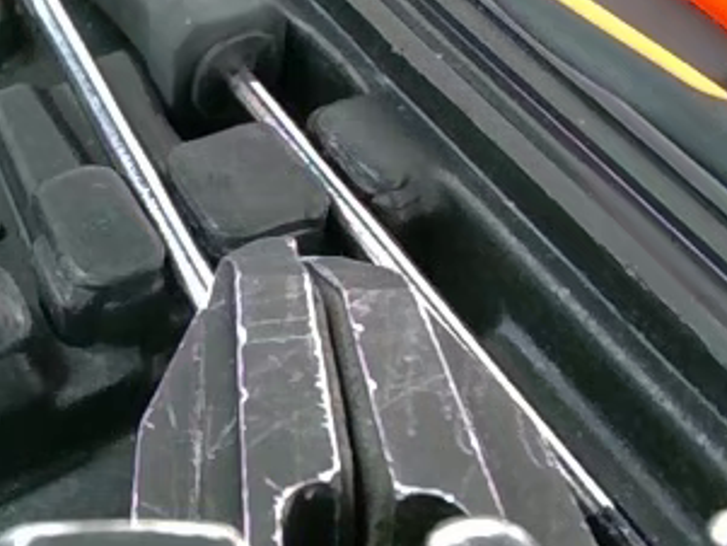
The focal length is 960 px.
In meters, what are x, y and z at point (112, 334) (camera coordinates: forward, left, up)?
(0.116, 0.031, -0.008)

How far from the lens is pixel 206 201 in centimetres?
12.3

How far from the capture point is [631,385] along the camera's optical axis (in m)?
0.116

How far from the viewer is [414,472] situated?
68mm

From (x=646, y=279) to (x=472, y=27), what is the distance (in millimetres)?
46

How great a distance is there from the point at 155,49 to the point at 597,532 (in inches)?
3.51

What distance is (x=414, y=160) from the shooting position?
0.435 feet

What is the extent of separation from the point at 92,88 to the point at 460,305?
0.062 metres

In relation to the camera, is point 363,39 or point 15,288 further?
point 363,39

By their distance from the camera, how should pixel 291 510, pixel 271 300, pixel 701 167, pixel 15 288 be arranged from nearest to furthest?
pixel 291 510, pixel 271 300, pixel 15 288, pixel 701 167

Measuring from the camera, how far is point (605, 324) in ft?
0.390

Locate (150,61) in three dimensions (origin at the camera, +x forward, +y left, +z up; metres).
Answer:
(0.141, 0.032, 0.032)

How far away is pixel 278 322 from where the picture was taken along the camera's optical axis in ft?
0.266

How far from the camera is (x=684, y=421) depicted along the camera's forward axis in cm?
11.3

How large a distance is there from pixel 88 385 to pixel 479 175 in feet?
0.191

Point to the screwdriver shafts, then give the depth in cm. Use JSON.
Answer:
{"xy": [105, 134], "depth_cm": 13.2}

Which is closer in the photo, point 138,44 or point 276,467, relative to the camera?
point 276,467

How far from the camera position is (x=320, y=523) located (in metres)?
0.067
